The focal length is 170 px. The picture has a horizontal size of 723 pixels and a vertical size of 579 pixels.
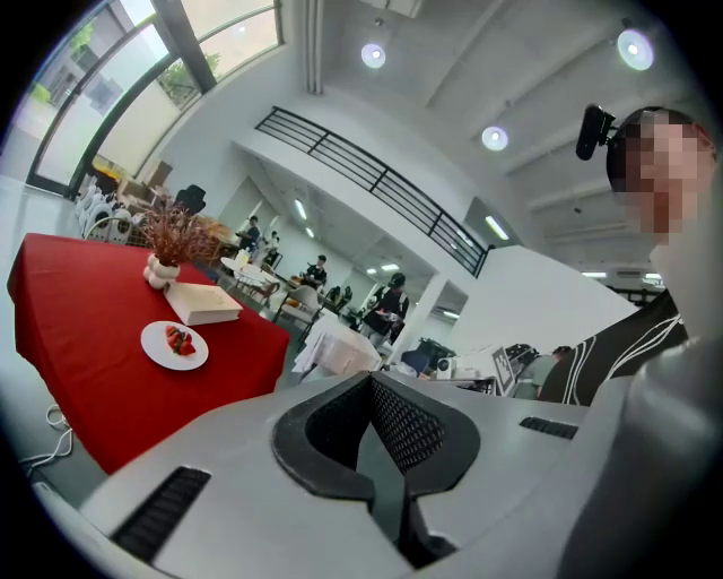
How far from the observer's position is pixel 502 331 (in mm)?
2542

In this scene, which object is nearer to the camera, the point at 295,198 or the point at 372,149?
the point at 372,149

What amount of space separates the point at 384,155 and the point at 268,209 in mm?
3975

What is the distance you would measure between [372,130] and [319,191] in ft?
6.462

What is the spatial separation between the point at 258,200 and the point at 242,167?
57.08 inches

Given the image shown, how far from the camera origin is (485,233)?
388.6 cm

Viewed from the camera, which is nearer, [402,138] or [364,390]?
[364,390]

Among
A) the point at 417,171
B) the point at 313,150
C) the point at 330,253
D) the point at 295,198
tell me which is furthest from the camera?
the point at 330,253

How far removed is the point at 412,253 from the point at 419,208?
103.6cm

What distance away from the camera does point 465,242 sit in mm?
3650

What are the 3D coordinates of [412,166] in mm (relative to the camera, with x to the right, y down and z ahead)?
(1053, -2692, 3268)

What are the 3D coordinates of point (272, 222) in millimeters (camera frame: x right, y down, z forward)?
(-3003, -2141, 4975)

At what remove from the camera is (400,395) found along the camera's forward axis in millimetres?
79

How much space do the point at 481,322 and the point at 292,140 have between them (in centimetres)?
543.5

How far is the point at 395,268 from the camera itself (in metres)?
4.824

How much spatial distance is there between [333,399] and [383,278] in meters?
5.199

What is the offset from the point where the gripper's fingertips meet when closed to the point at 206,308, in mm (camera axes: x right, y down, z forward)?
(-453, 3, 266)

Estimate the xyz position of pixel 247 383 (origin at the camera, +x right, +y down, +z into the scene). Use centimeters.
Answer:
(-26.9, 22.0, 31.8)

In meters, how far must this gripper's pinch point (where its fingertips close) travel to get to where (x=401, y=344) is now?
3.483

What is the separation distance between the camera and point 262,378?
1.211 feet

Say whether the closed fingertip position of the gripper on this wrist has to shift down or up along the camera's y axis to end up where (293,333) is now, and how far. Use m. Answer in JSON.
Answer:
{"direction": "down", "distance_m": 0.690}

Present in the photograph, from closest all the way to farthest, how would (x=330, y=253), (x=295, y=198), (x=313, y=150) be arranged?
1. (x=313, y=150)
2. (x=295, y=198)
3. (x=330, y=253)

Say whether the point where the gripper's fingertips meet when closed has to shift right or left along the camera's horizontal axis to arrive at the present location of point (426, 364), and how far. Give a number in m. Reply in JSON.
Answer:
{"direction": "right", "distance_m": 0.812}

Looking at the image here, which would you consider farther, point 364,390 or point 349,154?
point 349,154

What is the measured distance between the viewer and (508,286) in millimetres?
2887

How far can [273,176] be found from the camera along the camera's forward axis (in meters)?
3.761

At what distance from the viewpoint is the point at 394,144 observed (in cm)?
314.4
